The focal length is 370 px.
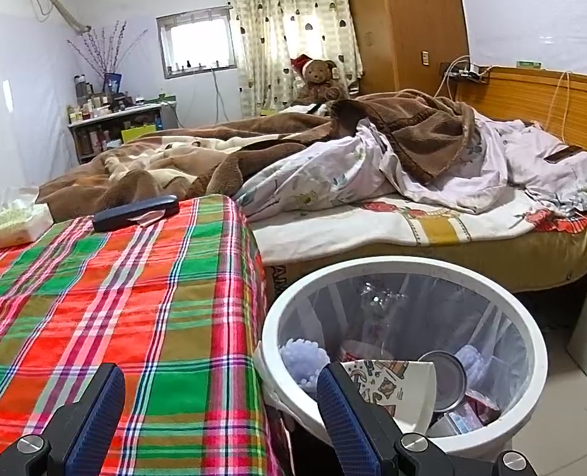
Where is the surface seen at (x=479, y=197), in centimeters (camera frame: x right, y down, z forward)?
(49.7, -11.6, 88.6)

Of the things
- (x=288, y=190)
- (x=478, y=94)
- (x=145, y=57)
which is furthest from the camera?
(x=145, y=57)

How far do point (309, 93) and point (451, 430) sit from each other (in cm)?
270.1

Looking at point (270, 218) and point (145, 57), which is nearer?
point (270, 218)

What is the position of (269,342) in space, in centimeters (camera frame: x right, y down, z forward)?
(-1.7, 7.9, 27.2)

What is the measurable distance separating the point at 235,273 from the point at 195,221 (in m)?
0.195

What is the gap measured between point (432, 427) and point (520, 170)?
3.547 feet

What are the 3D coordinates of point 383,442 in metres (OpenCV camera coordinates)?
(0.024, 0.048, 0.078)

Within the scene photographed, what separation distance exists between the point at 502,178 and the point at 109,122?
2515 mm

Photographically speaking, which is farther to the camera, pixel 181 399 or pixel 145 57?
pixel 145 57

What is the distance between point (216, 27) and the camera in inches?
99.84

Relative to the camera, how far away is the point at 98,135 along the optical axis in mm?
2360

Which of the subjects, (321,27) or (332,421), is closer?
(332,421)

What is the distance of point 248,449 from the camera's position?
191mm

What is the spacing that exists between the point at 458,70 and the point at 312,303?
81.36 inches

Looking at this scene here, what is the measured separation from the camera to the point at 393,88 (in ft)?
6.873

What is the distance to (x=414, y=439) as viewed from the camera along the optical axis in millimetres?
79

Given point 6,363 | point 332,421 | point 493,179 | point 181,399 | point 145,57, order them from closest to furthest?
point 332,421, point 181,399, point 6,363, point 493,179, point 145,57

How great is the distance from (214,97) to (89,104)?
3.136ft

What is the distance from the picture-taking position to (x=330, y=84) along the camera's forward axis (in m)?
2.612

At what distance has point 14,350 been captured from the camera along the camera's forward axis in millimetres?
266

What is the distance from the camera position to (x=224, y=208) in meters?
0.596

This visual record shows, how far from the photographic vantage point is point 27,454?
56 mm
